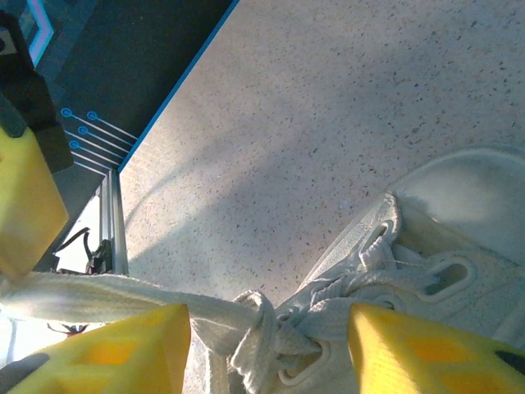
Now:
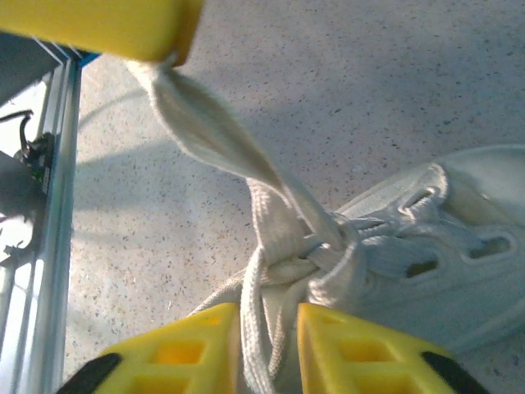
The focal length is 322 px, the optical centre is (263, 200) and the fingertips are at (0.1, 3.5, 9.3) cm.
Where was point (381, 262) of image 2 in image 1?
[328, 328]
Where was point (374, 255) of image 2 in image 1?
[320, 323]
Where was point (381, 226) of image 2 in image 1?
[335, 283]
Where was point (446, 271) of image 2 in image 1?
[405, 315]
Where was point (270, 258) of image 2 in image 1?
[219, 352]
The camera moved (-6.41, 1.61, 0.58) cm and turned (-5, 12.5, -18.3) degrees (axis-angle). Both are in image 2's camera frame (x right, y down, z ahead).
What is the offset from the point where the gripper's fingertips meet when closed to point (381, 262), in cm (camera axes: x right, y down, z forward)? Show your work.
Match in image 1: (328, 328)
Lens distortion: small
Without the rotation = (328, 328) rotated by (5, -12.5, 18.3) degrees = (220, 298)
Disparity in x = 220 - 381 = -161 px
Pixels from centre = 220 - 263 = -43 px
Depth = (focal length * move right - pixels from centre * move ahead) / disparity = (322 * (-6.41) - (-43) * 0.58) / (-161) = (-2064.02 - (-24.94)) / (-161) = -2039.08 / (-161) = 12.7 cm
Right of the camera = (x - centre x) * depth / focal length = (381 - 263) * 12.7 / 322 = 4.7 cm
Down from the camera = (y - centre y) * depth / focal length = (262 - 200) * 12.7 / 322 = 2.4 cm
Offset = (right, down, depth) - fingertips = (4.7, 2.4, 12.7) - (0.1, 3.5, 9.3) = (4.6, -1.1, 3.4) cm
Between the fingers? no
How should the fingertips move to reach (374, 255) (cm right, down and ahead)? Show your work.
Match in image 1: (320, 323)
Lens distortion: small
Without the rotation = (320, 323) rotated by (5, -12.5, 18.3) degrees = (214, 292)
Disparity in x = 214 - 374 = -160 px
Pixels from centre = 214 - 263 = -49 px
Depth = (focal length * move right - pixels from centre * move ahead) / disparity = (322 * (-6.41) - (-49) * 0.58) / (-160) = (-2064.02 - (-28.42)) / (-160) = -2035.6 / (-160) = 12.7 cm
Right of the camera = (x - centre x) * depth / focal length = (374 - 263) * 12.7 / 322 = 4.4 cm
Down from the camera = (y - centre y) * depth / focal length = (255 - 200) * 12.7 / 322 = 2.2 cm
Offset = (right, down, depth) - fingertips = (4.4, 2.2, 12.7) - (0.1, 3.5, 9.3) = (4.3, -1.3, 3.4) cm
Between the fingers? no
